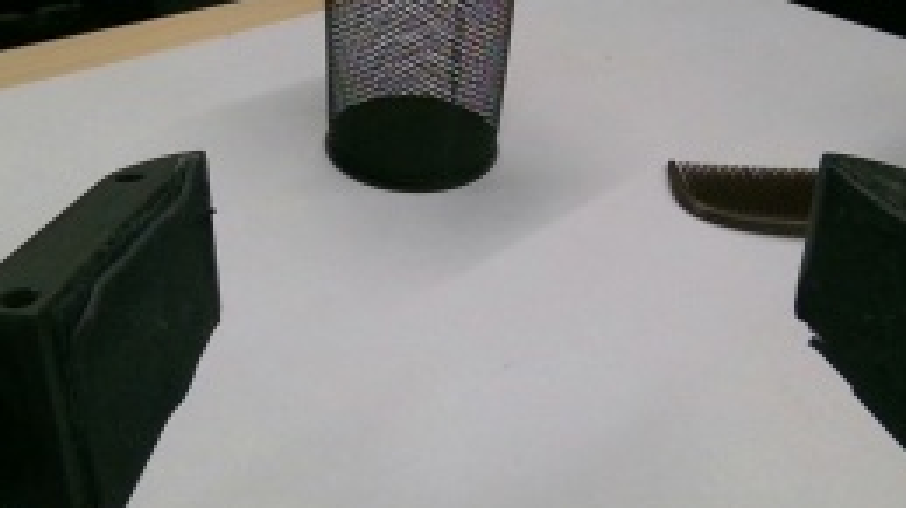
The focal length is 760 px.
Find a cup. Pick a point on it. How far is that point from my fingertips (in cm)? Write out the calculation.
Where the fingertips would meet: pixel (528, 209), depth ≈ 11.2 cm
Cup: pixel (439, 75), depth ≈ 31.0 cm
Ahead = object depth − fingertip depth = 31.0 − 11.2 = 19.8 cm
Right of the fingertips ≈ -1.9 cm
Down from the fingertips ≈ -5.1 cm
Total distance = √(ahead² + right² + down²) = √(19.8² + (-1.9)² + (-5.1)²) = 20.5 cm
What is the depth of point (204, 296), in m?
0.097
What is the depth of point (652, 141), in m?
0.396
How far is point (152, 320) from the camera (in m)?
0.082
